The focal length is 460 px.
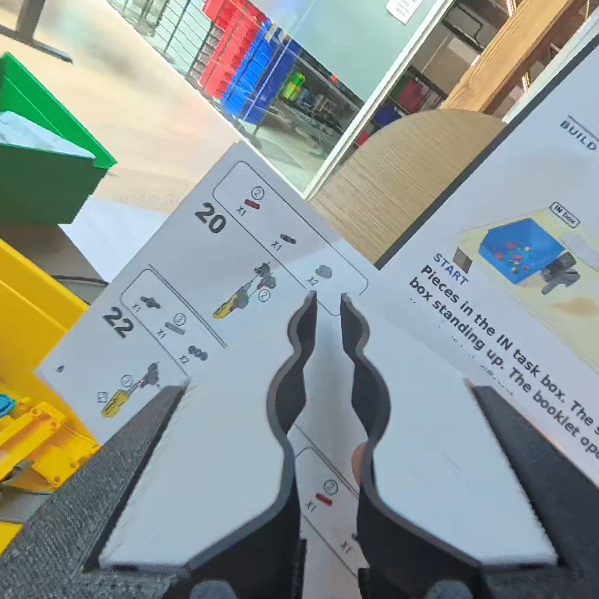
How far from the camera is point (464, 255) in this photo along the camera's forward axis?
182 mm

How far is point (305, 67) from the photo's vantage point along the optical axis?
458.4cm

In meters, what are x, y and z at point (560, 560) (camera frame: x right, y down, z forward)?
(0.036, 0.036, 0.058)

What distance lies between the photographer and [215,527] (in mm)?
66

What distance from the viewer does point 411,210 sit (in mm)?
190

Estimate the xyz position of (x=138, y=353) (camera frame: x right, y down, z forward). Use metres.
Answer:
(-0.064, 0.023, 0.191)

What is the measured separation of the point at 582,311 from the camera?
173 mm

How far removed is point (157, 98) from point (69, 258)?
3686mm

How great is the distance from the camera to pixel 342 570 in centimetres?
15.2

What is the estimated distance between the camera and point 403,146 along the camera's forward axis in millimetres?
197

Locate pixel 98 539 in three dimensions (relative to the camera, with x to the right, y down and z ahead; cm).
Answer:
(-2.8, 3.5, 6.5)

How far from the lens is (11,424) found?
0.346 metres

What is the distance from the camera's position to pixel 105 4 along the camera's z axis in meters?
5.072
